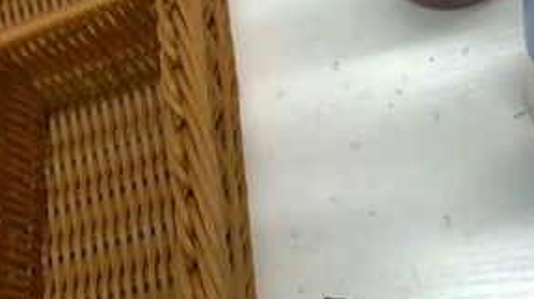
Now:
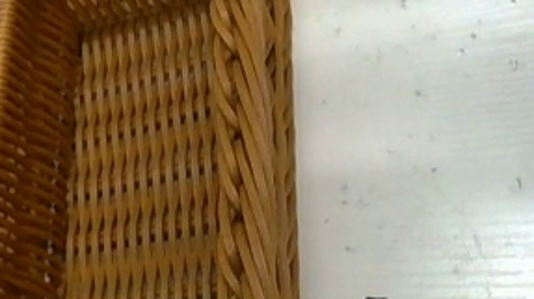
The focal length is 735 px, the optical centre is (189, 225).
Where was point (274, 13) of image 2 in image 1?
[221, 82]
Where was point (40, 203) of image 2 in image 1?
[17, 267]
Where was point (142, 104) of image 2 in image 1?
[107, 171]
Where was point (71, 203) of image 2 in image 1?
[46, 265]
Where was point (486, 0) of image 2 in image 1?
[408, 60]
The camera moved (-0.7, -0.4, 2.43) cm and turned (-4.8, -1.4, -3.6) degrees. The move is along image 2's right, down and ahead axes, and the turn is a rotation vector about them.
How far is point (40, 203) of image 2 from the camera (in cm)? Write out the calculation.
In image 1: (17, 267)
Lens distortion: small
With the camera's turn undone = (17, 267) rotated by (4.8, 1.4, 3.6) degrees = (36, 195)
Parallax in y = 195 - 203 = -8 px, too small to triangulate
Depth ≈ 28.7 cm
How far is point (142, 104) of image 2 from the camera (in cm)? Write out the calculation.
In image 1: (107, 171)
Lens distortion: small
With the camera's turn undone = (107, 171) rotated by (4.8, 1.4, 3.6) degrees = (130, 104)
Parallax in x = 130 - 142 = -12 px
Pixels from centre = 130 - 189 = -59 px
Depth = (focal length × move right - pixels from centre × move ahead) / parallax = (735 × (-0.7) - (-59) × 2.43) / (-12) = (-514.5 - (-143.37)) / (-12) = -371.13 / (-12) = 30.9 cm
